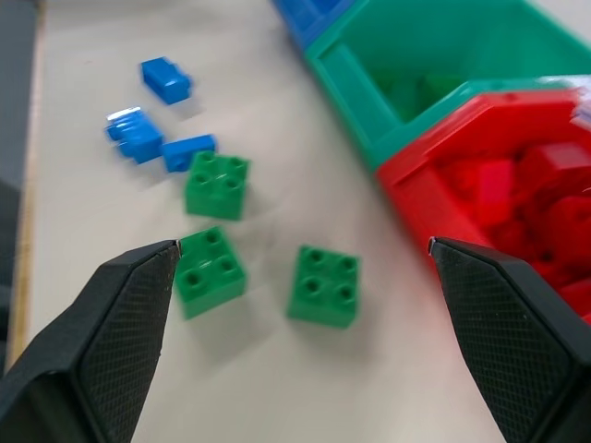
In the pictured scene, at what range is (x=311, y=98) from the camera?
0.974 feet

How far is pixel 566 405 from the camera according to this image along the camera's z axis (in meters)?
0.057

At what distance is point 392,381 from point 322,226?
0.308 ft

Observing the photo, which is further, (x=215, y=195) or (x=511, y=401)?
(x=215, y=195)

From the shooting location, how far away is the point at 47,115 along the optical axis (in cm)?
24.3

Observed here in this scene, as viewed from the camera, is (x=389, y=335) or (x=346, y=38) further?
(x=346, y=38)

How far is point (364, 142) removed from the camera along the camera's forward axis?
0.753ft

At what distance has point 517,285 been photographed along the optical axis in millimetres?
69

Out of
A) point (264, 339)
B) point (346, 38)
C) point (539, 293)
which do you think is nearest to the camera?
point (539, 293)

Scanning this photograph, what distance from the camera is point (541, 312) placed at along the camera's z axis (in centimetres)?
6.3

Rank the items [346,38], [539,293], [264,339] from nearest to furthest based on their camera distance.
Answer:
[539,293] < [264,339] < [346,38]

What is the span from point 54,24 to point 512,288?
1.225 feet

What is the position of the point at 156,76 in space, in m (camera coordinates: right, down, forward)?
(-0.094, -0.101, 0.254)

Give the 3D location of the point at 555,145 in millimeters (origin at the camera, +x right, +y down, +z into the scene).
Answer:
(155, -44, 210)

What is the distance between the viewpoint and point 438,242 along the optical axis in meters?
0.101

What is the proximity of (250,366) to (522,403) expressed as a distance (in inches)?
4.95

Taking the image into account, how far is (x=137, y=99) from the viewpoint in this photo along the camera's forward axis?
0.887 feet

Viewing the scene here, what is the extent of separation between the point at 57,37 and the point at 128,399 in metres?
0.327

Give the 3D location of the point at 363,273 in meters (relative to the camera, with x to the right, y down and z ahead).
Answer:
(0.042, 0.030, 0.207)

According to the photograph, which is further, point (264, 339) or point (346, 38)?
point (346, 38)

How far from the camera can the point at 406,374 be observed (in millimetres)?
177

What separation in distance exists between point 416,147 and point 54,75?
0.261 metres

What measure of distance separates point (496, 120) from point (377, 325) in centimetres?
12.3
